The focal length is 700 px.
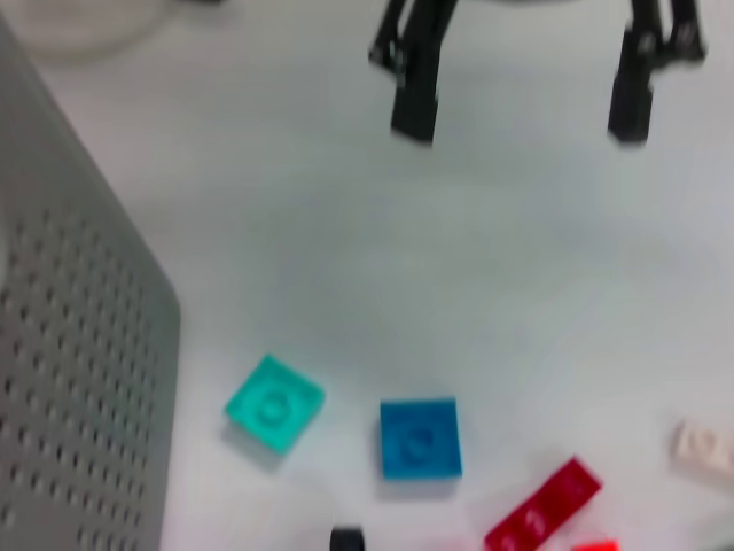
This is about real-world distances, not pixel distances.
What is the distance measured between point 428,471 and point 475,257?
0.105 meters

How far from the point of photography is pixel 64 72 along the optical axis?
1.355 feet

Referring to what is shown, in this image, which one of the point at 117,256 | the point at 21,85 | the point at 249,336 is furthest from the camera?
the point at 249,336

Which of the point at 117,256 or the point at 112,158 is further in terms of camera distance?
the point at 112,158

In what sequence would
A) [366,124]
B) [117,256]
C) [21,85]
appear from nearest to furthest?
[21,85] < [117,256] < [366,124]

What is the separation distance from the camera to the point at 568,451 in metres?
0.287

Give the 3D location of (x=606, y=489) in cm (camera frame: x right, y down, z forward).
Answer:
(9.8, 8.3, 28.0)

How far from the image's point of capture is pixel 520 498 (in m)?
0.281

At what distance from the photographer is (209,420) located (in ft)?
1.005

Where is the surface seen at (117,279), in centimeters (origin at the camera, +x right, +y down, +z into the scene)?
(-8.5, 0.0, 24.8)

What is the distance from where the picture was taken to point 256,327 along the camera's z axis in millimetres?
325

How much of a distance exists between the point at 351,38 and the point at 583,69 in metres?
0.130

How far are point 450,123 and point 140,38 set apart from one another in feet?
0.640

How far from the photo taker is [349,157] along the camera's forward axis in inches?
14.41

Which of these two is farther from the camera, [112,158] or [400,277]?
[112,158]

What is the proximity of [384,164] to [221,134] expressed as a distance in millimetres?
92

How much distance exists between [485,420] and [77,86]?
0.297m

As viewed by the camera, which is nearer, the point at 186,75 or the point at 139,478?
the point at 139,478

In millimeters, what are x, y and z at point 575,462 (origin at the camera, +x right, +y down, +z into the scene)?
(85, 72, 276)

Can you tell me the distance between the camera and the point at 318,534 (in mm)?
281

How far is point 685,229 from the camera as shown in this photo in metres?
0.329

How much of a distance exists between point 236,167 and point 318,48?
9.1 centimetres

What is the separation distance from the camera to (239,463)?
29.6 cm
